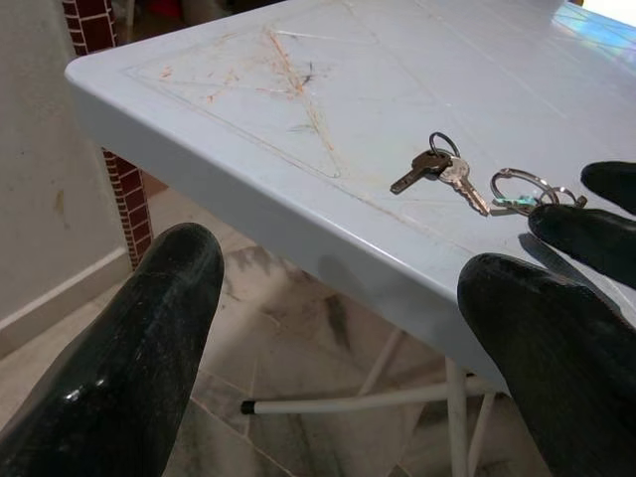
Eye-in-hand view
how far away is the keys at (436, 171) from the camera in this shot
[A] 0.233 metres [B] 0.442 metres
[A]
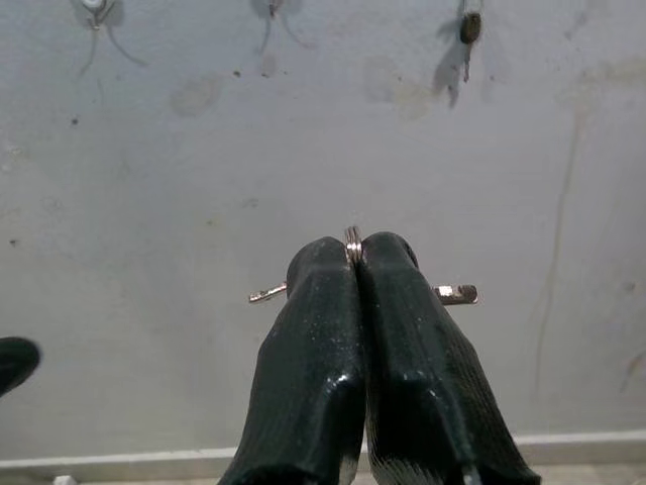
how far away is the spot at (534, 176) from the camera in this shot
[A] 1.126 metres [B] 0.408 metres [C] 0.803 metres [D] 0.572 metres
[D]
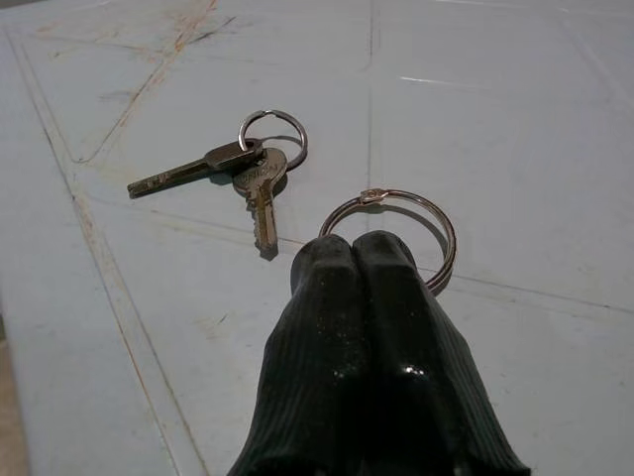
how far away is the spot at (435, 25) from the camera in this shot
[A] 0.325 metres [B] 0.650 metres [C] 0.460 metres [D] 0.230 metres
[D]
